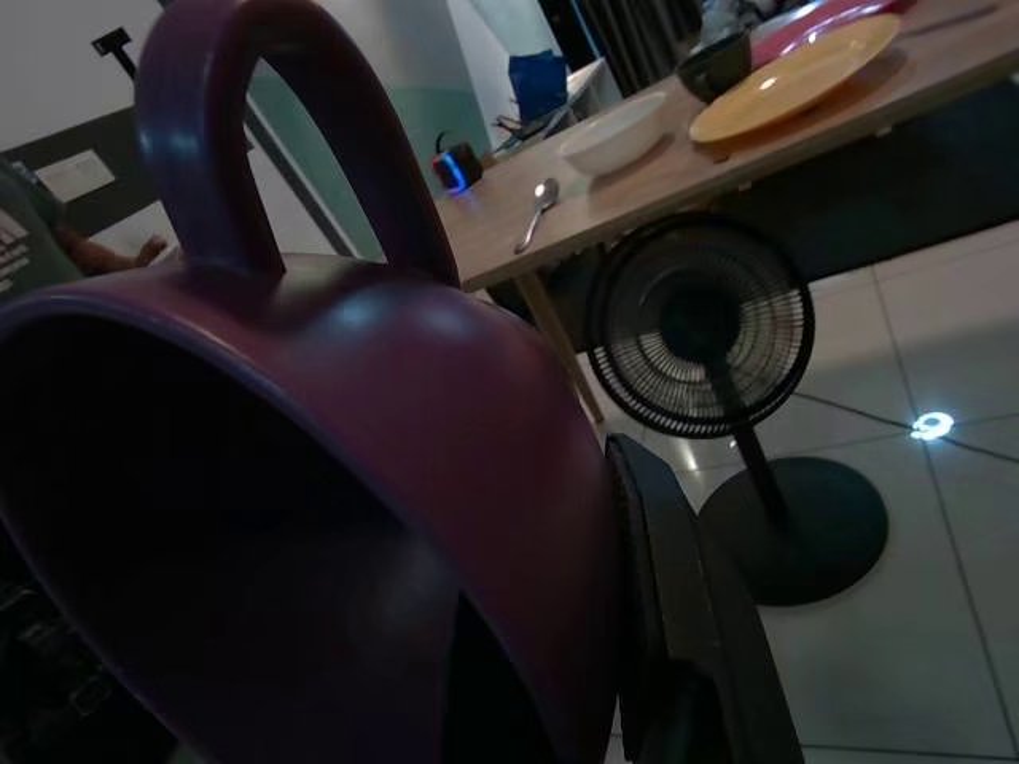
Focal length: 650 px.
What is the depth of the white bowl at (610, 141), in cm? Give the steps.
Physical span ≈ 11.8 cm
Opposite edges: (570, 161), (660, 117)
Span in the image = √((660 - 570)² + (161 - 117)²) = 100 px
Depth = focal length · physical span / span in the image = 650 · 11.8 / 100 = 76.7 cm
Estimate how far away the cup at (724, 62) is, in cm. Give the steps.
Physical span ≈ 8.8 cm
Opposite edges: (686, 89), (749, 45)
Span in the image = √((749 - 686)² + (89 - 45)²) = 77 px
Depth = focal length · physical span / span in the image = 650 · 8.8 / 77 = 74.3 cm
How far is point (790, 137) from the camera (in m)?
0.598
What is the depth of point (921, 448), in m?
1.075
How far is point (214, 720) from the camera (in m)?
0.097
